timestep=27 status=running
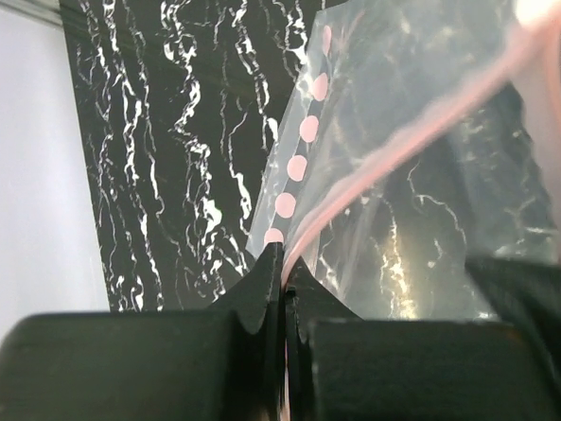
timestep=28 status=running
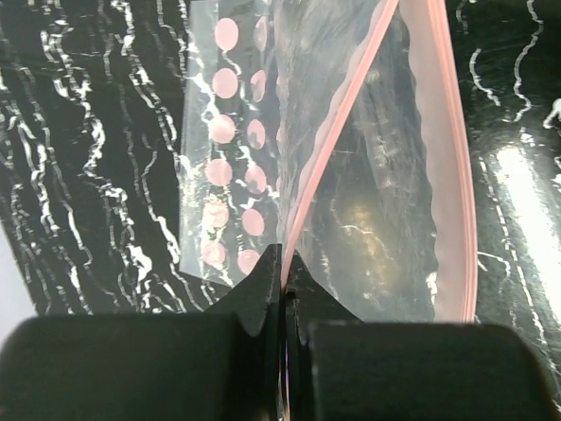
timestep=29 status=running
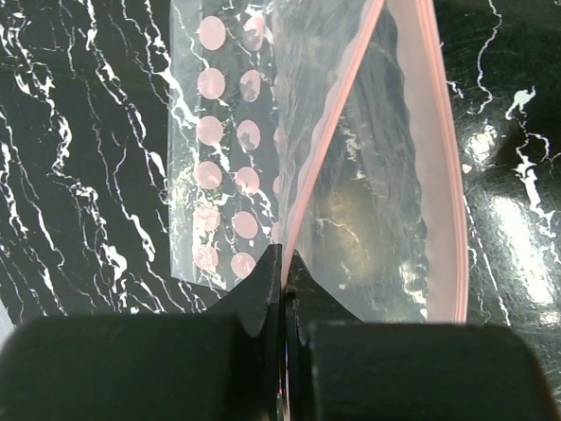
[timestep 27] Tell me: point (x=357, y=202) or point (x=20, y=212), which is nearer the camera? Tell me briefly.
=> Point (x=357, y=202) is the nearer one.
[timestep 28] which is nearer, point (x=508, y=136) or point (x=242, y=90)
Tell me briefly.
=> It's point (x=508, y=136).
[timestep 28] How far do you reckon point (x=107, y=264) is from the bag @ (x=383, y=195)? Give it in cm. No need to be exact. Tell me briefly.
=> It comes to 34 cm.
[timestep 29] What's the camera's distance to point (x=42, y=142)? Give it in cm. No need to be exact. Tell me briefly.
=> It's roughly 42 cm from the lens.
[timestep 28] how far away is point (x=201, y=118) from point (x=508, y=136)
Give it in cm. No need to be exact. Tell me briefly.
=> It comes to 25 cm.
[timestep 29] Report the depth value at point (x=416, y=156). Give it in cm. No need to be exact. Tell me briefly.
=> 27 cm.
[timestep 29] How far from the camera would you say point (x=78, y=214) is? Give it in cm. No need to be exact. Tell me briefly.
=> Maybe 42 cm.
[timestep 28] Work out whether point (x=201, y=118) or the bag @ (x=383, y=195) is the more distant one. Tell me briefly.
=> I'd go with point (x=201, y=118).
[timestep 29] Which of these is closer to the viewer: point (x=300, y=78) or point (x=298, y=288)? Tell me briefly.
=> That's point (x=298, y=288).
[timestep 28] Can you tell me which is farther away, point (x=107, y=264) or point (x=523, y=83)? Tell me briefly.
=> Point (x=107, y=264).
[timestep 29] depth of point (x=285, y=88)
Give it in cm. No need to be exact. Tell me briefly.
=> Point (x=285, y=88) sits about 30 cm away.
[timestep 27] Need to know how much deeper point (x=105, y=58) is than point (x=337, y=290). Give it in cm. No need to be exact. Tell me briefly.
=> Depth difference is 17 cm.
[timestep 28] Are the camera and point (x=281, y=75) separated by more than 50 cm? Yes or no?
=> no
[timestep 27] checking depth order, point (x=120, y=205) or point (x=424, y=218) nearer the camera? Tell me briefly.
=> Point (x=424, y=218) is nearer the lens.
